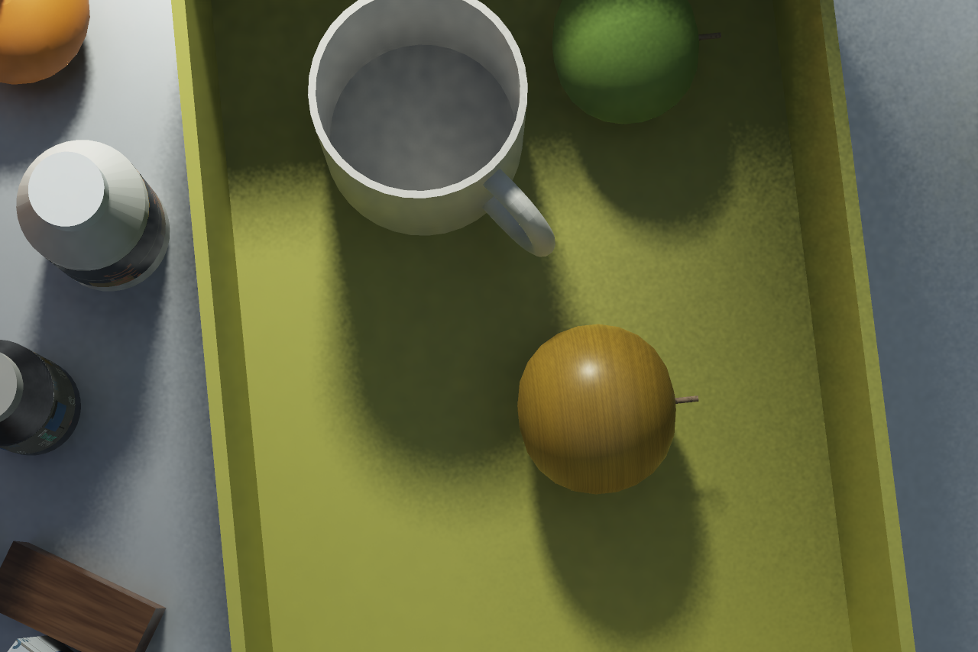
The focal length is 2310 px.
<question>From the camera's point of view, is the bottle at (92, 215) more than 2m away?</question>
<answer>no</answer>
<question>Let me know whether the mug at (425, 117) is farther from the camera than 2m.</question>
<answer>no</answer>
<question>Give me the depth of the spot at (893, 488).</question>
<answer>0.891m or so.</answer>
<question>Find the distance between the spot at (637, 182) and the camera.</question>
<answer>About 1.023m.</answer>
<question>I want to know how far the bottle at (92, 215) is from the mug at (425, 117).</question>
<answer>My estimate is 0.176m.</answer>
